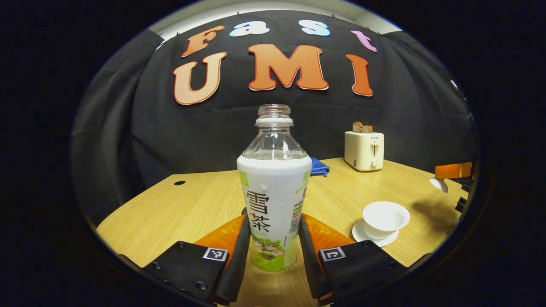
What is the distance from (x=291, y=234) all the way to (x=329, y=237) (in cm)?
3.6

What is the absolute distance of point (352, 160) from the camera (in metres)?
0.472

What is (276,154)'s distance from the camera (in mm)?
88

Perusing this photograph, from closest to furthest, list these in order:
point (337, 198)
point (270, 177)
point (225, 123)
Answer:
point (270, 177), point (337, 198), point (225, 123)

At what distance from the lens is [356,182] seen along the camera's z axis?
0.344 metres

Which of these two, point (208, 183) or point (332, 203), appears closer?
point (332, 203)

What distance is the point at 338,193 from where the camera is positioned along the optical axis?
0.300m

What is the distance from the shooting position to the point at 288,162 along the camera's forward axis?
0.085 metres

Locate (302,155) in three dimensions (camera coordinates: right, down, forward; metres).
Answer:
(0.021, 0.000, 0.093)

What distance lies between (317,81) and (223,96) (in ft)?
1.310

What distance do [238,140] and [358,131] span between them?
0.495 m

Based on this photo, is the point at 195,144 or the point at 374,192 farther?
the point at 195,144

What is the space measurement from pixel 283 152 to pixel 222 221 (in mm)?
230

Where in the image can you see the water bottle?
(273, 187)

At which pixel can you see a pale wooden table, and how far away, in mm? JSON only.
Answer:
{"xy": [179, 204], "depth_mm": 287}

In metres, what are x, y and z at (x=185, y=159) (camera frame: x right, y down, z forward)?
(-0.406, 0.022, 0.547)

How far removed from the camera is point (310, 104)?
0.519m

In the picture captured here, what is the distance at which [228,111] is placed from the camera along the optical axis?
0.505 m

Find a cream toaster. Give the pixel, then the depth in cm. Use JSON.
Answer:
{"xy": [364, 150], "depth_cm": 39.3}

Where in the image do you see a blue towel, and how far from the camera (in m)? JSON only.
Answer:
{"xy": [319, 167], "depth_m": 0.459}

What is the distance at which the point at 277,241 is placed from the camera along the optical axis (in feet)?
0.328

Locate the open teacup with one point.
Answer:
(384, 217)
